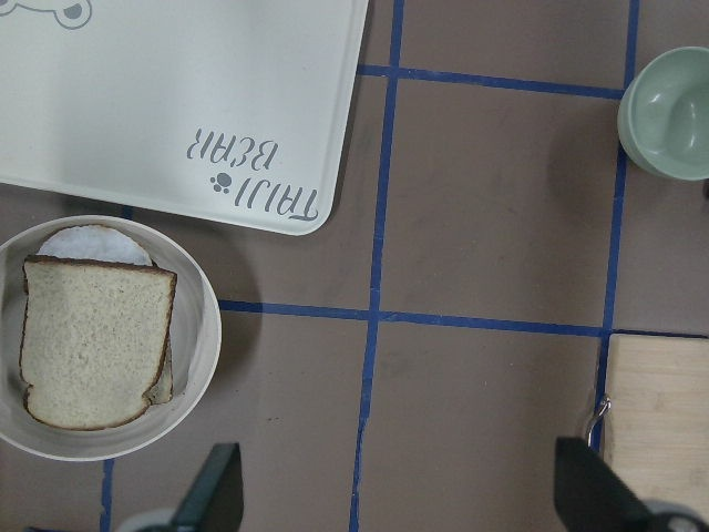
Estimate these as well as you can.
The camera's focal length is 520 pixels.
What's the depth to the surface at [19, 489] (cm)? Roughly 49.8 cm.
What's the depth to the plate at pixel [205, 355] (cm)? Roughly 49.1 cm.
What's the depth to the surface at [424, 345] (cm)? Roughly 50.9 cm.
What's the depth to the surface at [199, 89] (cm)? Roughly 48.9 cm.
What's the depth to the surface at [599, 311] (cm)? Roughly 51.5 cm.
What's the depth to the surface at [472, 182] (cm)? Roughly 50.5 cm.
